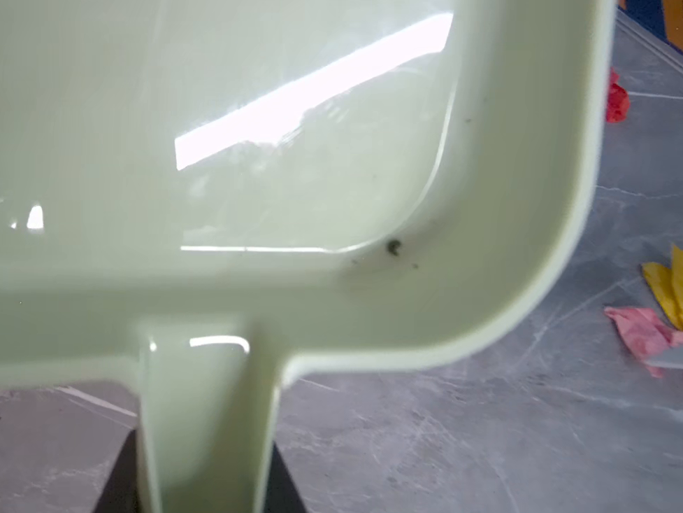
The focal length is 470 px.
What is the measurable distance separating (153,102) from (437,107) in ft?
0.172

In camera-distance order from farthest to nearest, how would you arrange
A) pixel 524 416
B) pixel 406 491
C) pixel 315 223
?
pixel 524 416 > pixel 406 491 > pixel 315 223

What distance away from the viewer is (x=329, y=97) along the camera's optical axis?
3.22 inches

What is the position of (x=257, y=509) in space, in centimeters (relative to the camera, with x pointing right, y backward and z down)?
(-1.3, -7.5, 3.5)

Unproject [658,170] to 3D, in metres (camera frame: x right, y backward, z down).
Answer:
(0.291, -0.559, -0.085)

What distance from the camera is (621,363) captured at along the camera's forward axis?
0.486 meters

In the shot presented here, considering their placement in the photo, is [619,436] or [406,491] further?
[619,436]

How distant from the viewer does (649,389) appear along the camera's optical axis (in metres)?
0.484

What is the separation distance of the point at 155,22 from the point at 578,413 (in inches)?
18.53

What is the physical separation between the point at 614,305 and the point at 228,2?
0.499m

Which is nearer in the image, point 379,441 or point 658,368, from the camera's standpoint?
point 379,441

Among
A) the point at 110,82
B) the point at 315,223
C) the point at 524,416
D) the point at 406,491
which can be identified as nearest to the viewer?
the point at 110,82

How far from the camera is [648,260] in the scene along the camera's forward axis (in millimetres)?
524

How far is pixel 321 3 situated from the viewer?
0.254 feet

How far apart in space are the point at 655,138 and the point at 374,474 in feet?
1.379

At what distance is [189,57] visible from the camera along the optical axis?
71 mm

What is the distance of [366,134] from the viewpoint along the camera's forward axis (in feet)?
0.284

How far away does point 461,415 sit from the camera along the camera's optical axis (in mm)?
448

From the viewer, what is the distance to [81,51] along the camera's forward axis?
6.6 centimetres

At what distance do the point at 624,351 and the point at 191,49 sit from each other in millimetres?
495

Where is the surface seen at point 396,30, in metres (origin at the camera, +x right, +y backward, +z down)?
(0.009, -0.083, -0.037)

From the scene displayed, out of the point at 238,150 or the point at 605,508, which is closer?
the point at 238,150

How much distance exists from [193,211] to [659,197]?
0.563m
